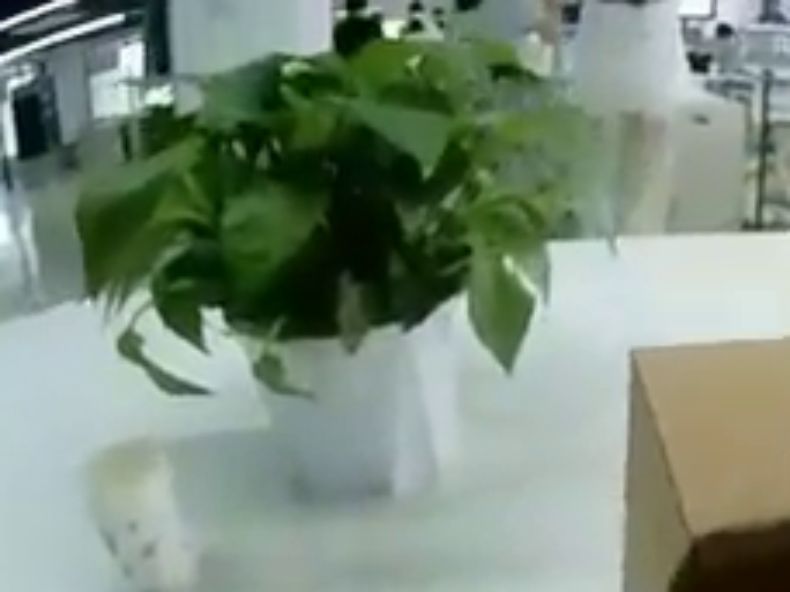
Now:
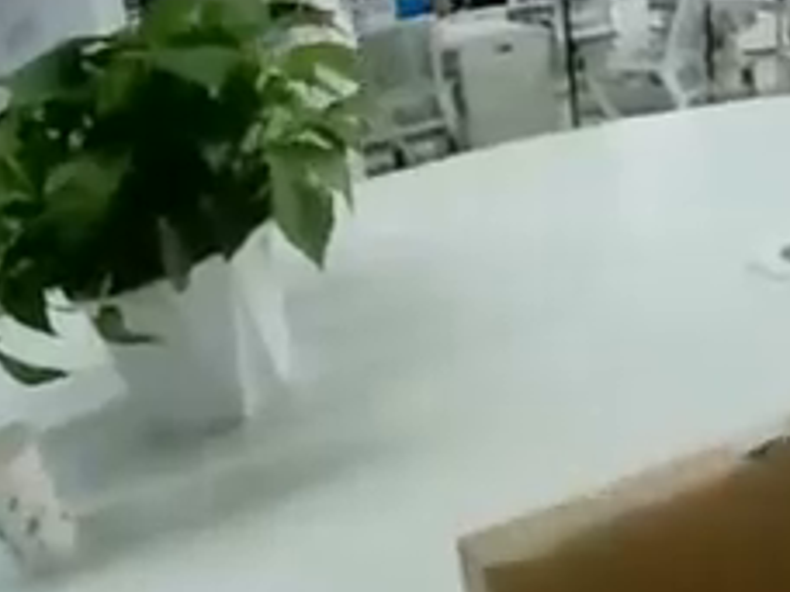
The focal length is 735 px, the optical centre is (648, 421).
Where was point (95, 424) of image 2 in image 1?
[232, 453]
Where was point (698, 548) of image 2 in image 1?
moved
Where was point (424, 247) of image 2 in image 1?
[603, 336]
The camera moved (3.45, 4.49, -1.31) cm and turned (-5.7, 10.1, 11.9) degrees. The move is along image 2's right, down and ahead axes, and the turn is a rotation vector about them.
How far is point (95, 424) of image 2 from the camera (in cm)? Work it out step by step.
Match in image 1: (232, 453)
Lens distortion: too large to triangulate
Depth ≈ 48.9 cm
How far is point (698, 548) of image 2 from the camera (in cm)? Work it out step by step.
Match in image 1: it moved, so can't triangulate
Depth ≈ 9.8 cm
